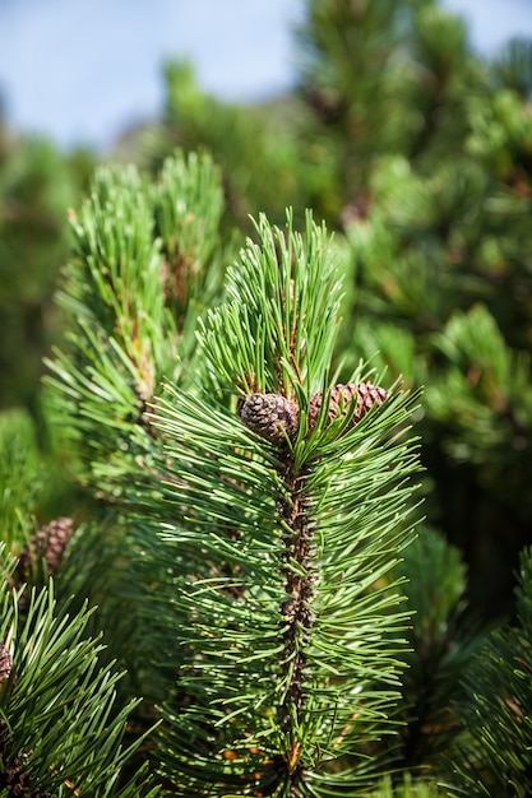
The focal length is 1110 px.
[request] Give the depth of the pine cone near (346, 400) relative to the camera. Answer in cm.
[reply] Maybe 55.9 cm.
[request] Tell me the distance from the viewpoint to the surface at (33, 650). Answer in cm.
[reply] 54.7 cm, roughly.
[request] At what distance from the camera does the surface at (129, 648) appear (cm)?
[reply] Around 66.6 cm.
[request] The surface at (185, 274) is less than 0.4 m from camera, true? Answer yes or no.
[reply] no
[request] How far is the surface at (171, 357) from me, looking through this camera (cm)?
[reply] It's roughly 69.8 cm from the lens.
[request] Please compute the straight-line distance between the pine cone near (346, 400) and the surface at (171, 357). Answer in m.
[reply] approx 0.173 m
